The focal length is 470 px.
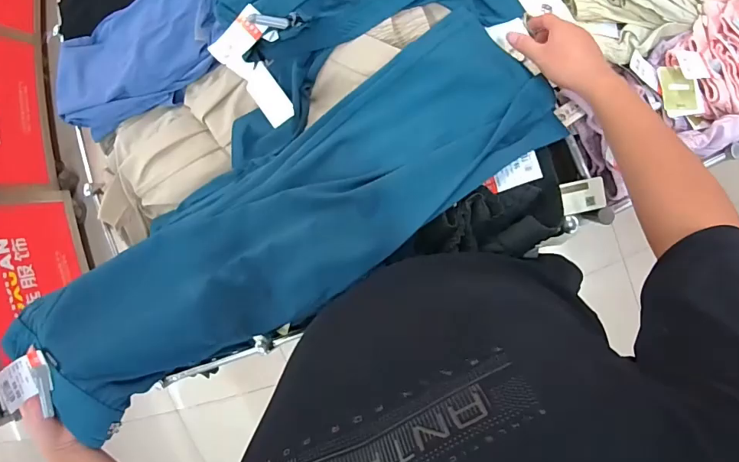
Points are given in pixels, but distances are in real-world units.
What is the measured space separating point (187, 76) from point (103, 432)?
1.882 feet

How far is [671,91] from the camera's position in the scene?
0.564m

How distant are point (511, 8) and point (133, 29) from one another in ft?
2.138

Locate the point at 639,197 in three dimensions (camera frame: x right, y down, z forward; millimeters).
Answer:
(257, -30, 397)

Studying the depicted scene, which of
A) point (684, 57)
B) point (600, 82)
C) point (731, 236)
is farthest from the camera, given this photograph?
point (684, 57)

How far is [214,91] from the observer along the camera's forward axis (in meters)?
0.731

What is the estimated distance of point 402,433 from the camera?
256 mm

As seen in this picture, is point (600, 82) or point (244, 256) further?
point (244, 256)

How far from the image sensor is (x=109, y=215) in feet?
2.522

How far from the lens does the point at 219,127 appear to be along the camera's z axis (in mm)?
744

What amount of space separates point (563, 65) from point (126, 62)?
0.707m

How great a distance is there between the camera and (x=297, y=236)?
22.61 inches

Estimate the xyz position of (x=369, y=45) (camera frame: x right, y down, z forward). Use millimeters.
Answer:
(-3, -243, 587)

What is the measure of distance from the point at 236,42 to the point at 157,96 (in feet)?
0.835

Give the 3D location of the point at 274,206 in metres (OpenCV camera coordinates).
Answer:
(-0.121, -0.030, 0.591)

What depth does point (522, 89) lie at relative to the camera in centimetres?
54.1

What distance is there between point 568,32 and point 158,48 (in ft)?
2.133

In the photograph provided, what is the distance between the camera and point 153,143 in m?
0.784

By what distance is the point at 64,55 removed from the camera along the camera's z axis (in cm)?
73.9

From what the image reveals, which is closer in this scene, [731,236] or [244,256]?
[731,236]

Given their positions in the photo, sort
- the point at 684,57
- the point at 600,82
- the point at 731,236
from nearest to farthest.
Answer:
1. the point at 731,236
2. the point at 600,82
3. the point at 684,57

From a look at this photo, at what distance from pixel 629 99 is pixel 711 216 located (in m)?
0.150
